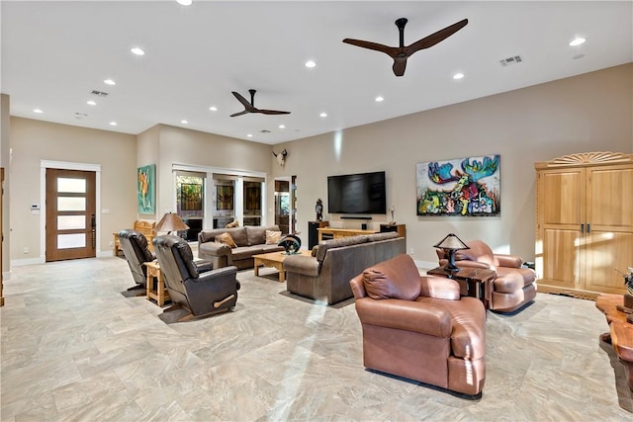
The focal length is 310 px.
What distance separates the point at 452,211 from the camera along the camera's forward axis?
20.5 feet

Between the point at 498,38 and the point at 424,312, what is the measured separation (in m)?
3.53

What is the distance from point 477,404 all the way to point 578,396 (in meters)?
0.78

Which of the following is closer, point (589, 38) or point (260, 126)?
point (589, 38)

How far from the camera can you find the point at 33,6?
3.14 meters

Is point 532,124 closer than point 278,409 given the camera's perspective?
No

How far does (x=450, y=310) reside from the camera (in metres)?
2.60

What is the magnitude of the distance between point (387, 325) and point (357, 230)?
5.20 m

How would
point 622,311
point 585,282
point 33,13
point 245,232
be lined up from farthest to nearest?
point 245,232 > point 585,282 > point 33,13 > point 622,311

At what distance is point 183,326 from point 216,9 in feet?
11.2

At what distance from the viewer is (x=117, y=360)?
278 cm

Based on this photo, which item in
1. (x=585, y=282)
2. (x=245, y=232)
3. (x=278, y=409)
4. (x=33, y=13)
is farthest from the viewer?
(x=245, y=232)

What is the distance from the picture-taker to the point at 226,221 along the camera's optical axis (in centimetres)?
911

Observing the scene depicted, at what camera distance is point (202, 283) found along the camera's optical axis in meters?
3.68

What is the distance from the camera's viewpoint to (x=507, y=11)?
3.28 metres

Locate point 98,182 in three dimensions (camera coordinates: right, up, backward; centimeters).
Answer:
(-566, 74, -812)

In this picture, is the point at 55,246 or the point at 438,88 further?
the point at 55,246

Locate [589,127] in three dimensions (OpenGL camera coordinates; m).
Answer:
(4.22, 1.28, -4.82)

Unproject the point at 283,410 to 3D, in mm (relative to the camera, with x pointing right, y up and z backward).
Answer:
(-221, -1330, -2082)

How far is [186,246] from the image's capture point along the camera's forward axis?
356cm

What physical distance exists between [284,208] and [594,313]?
7769mm

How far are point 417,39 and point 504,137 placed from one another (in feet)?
9.58

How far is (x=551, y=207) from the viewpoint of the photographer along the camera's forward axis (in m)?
4.69
